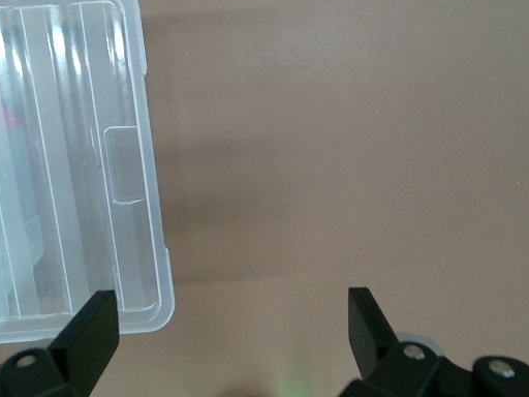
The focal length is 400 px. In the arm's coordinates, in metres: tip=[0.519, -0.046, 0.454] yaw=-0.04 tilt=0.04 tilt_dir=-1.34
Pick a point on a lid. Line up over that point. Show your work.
Lid: pixel (40, 160)
Going straight down, the gripper lands at: (246, 144)
Error right in the picture: about -0.236 m
Error up in the picture: about 0.005 m (measured parallel to the ground, though from here the point appears below the landing spot)
Picture right, in the arm's axes = (cos(yaw), sin(yaw)) = (cos(-0.04), sin(-0.04)) = (0.999, -0.040)
Picture up, in the arm's axes = (-sin(yaw), cos(yaw)) = (0.040, 0.999)
Move = error right * picture right + error up * picture up = -0.236 * (0.999, -0.040) + 0.005 * (0.040, 0.999) = (-0.236, 0.014) m
Goal = tip + move = (0.519, -0.046) + (-0.236, 0.014) = (0.283, -0.032) m
Distance to move = sqrt((-0.236)^2 + 0.014^2) = 0.236 m
Lined up already (within 0.02 m)? 0.236 >= 0.02, so no
